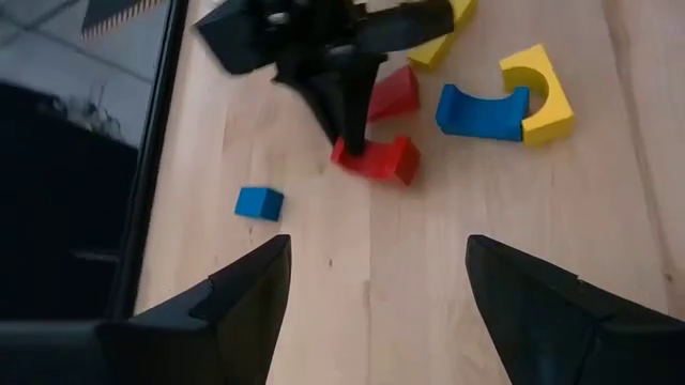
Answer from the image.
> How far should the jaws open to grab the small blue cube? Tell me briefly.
Probably around 30 mm.
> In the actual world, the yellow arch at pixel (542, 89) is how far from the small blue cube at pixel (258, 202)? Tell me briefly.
Straight line: 251 mm.
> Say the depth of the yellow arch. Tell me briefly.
Depth: 245 mm.
